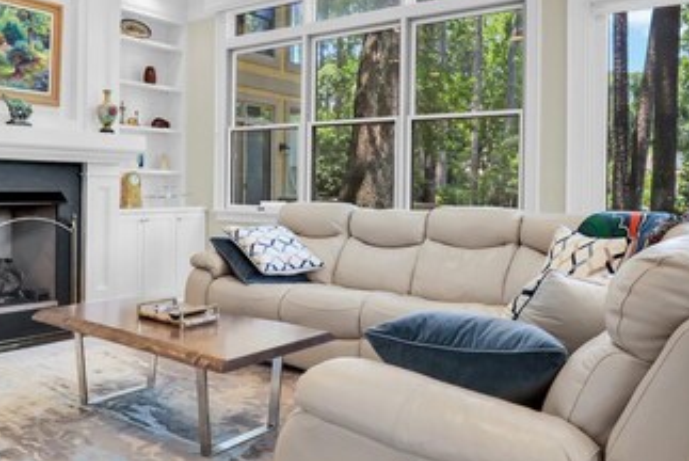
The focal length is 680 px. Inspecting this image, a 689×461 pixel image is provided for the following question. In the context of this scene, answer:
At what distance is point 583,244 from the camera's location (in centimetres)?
346

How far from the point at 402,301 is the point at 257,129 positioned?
3.11 m

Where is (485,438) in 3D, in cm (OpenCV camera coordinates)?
(27, 41, 140)

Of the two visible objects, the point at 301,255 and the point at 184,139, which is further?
the point at 184,139

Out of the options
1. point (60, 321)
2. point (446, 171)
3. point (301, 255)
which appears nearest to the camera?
point (60, 321)

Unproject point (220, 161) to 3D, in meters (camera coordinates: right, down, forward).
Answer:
(-1.19, -0.67, 6.35)

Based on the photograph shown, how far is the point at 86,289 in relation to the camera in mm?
5034

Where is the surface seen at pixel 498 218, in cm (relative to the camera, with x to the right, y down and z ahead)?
(87, -8, 404)

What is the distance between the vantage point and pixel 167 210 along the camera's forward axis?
5.84 meters

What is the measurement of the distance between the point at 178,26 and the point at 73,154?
229 cm

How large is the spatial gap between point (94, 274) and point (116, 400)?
208 centimetres

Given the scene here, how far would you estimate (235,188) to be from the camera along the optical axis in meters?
6.35

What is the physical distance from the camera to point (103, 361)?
3.91 meters

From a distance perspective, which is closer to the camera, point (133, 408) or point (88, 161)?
point (133, 408)

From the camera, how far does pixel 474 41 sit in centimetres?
501

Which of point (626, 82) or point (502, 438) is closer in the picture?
point (502, 438)

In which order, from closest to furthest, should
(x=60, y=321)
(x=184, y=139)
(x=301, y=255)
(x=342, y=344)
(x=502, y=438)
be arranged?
(x=502, y=438) < (x=60, y=321) < (x=342, y=344) < (x=301, y=255) < (x=184, y=139)

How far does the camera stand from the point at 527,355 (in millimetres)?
1510

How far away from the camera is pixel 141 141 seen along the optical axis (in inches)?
207

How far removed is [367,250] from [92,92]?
251cm

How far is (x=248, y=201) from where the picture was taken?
6.31 meters

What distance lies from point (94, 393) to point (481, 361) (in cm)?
243

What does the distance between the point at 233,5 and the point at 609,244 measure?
4.17m
